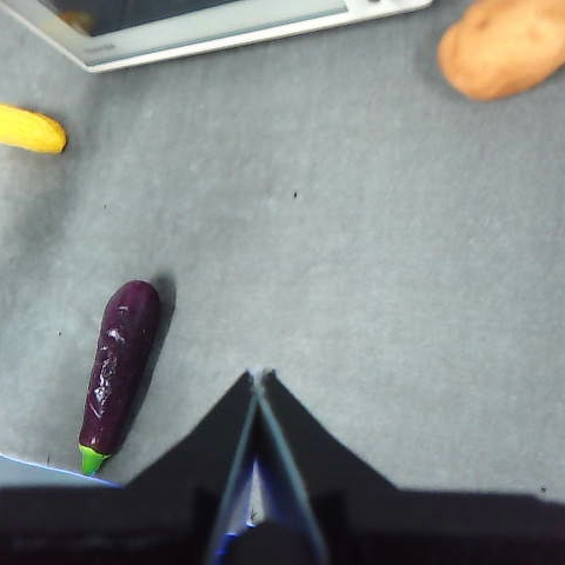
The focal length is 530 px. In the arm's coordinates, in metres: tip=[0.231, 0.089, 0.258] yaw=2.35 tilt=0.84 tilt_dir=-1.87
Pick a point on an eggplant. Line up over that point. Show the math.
Eggplant: pixel (131, 312)
Spot straight below the gripper: (438, 442)
Gap right in the picture ≈ -0.231 m
Gap up in the picture ≈ 0.105 m
Picture right, in the arm's axes = (cos(yaw), sin(yaw)) = (cos(2.35), sin(2.35)) = (-0.703, 0.711)
Picture up, in the arm's axes = (-sin(yaw), cos(yaw)) = (-0.711, -0.703)
Move = gap right × picture right + gap up × picture up = -0.231 × (-0.703, 0.711) + 0.105 × (-0.711, -0.703) = (0.088, -0.238) m
New position = tip + move = (0.231, 0.089) + (0.088, -0.238) = (0.319, -0.149) m
Length of the move = √(0.088² + (-0.238)²) = 0.254 m
Lined up before moving (within 0.02 m)? 0.254 ≥ 0.02, so no
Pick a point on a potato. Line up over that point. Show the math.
Potato: pixel (505, 46)
Spot straight below the gripper: (438, 442)
Gap right in the picture ≈ 0.075 m
Gap up in the picture ≈ 0.232 m
Picture right, in the arm's axes = (cos(yaw), sin(yaw)) = (cos(2.35), sin(2.35)) = (-0.703, 0.711)
Picture up, in the arm's axes = (-sin(yaw), cos(yaw)) = (-0.711, -0.703)
Move = gap right × picture right + gap up × picture up = 0.075 × (-0.703, 0.711) + 0.232 × (-0.711, -0.703) = (-0.218, -0.110) m
New position = tip + move = (0.231, 0.089) + (-0.218, -0.110) = (0.013, -0.021) m
Length of the move = √((-0.218)² + (-0.110)²) = 0.244 m
Lined up before moving (within 0.02 m)? 0.244 ≥ 0.02, so no
